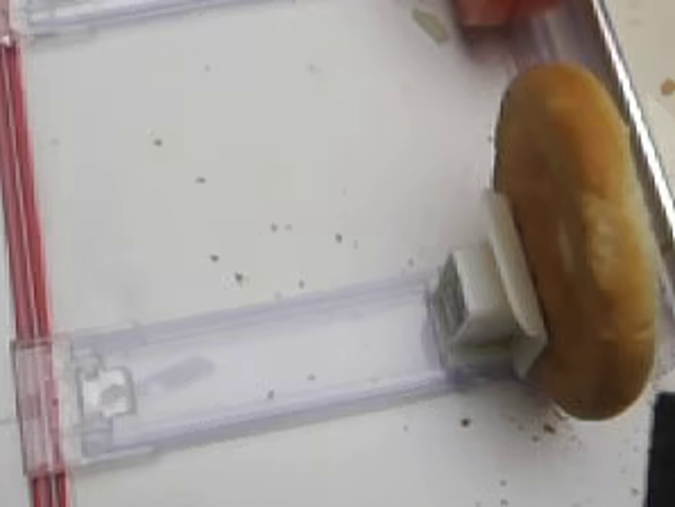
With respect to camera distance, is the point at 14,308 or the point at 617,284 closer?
the point at 617,284

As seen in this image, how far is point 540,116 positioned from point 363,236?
0.298 ft

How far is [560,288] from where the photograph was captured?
0.844ft

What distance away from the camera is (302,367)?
12.59 inches

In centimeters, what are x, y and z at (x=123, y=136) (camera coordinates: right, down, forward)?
(-6.7, -3.7, 34.4)

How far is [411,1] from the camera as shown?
0.363 metres

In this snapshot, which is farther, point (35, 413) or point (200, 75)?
point (200, 75)

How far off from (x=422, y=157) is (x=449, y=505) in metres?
0.105

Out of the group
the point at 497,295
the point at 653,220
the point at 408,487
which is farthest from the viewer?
the point at 653,220

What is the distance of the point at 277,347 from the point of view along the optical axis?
32.2 cm

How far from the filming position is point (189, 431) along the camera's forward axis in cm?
31.4

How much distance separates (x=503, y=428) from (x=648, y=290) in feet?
0.282

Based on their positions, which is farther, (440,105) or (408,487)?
(440,105)

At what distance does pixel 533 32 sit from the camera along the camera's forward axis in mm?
354

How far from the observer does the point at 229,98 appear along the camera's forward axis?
35.0cm

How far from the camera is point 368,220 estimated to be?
1.108 feet

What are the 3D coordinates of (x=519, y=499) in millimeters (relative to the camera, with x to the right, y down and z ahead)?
(50, 67, 312)

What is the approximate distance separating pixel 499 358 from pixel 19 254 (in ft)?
0.473

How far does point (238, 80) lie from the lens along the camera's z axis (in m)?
0.352

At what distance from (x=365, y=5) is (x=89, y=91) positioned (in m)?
0.094

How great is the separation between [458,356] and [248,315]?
6.2 centimetres

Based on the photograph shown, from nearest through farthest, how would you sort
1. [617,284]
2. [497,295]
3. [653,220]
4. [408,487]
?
[617,284] < [497,295] < [408,487] < [653,220]

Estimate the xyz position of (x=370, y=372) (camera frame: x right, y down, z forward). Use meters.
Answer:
(0.009, 0.034, 0.320)
